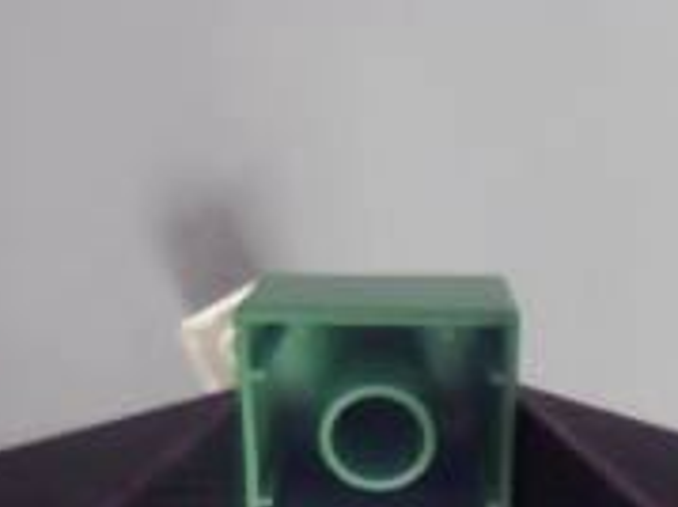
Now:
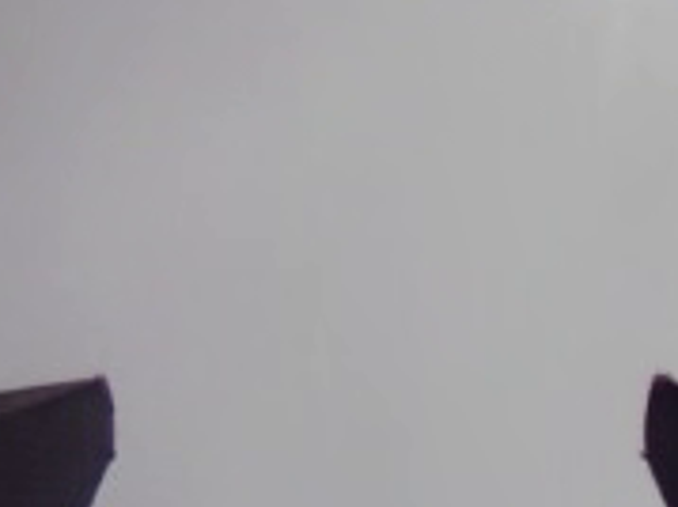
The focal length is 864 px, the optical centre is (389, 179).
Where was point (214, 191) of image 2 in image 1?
[436, 214]
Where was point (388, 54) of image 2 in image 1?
[637, 58]
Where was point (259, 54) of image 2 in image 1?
[491, 31]
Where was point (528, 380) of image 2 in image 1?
out of view
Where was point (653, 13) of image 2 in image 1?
out of view
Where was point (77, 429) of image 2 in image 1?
on the gripper
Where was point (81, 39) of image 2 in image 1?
out of view
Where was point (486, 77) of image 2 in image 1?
out of view
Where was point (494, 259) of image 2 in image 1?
out of view
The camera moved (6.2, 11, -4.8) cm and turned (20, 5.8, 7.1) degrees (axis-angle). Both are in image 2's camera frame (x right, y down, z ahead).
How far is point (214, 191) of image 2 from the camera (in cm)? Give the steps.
Same point in image 1: (436, 214)
Lens distortion: small
With the camera's turn undone = (436, 214) rotated by (-20, -5.8, -7.1) degrees = (372, 532)
Shift in y = 532 - 191 = 341 px
Pixels from centre = 532 - 179 = 353 px
Depth = (focal length * move down - pixels from centre * move ahead) / shift = (864 * 11 - 353 * (-4.8)) / 341 = (9504 - (-1694.4)) / 341 = 11198.4 / 341 = 32.8 cm
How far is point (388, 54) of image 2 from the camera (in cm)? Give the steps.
Same point in image 1: (637, 58)
Lens distortion: too large to triangulate
Depth: about 36.8 cm
